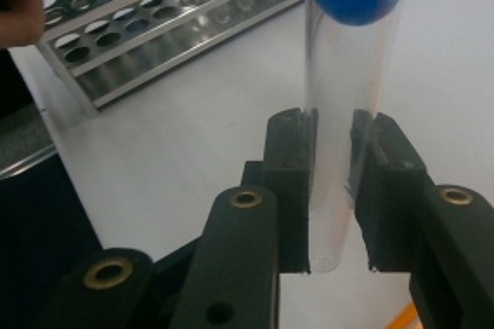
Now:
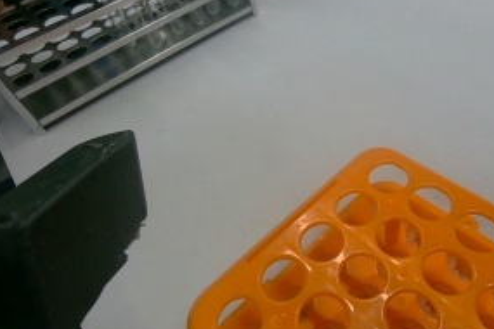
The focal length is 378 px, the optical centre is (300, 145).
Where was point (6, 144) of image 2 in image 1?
[54, 124]
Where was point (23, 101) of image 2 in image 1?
[78, 79]
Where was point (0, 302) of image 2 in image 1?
on the gripper
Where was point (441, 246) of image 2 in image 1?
out of view
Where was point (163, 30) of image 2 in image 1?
[229, 6]
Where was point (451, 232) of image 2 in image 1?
out of view
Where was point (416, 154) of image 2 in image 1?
out of view
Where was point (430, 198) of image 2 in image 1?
out of view
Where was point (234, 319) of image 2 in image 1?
out of view
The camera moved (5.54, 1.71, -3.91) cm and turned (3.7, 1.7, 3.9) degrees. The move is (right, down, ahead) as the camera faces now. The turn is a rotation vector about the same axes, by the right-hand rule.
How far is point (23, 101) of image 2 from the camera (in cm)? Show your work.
Same point in image 1: (78, 79)
Lens distortion: small
Without the rotation = (78, 79) rotated by (-3.7, -1.7, -3.9) degrees = (61, 119)
Disparity in x = 61 - 23 = 38 px
Pixels from centre = 61 - 300 = -239 px
Depth = (focal length × move right - pixels from centre × move ahead) / disparity = (378 × 5.54 - (-239) × (-3.91)) / 38 = (2094.12 - 934.49) / 38 = 1159.63 / 38 = 30.5 cm
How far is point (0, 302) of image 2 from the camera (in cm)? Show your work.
Same point in image 1: it moves with the camera, so can't triangulate
Depth ≈ 5.7 cm
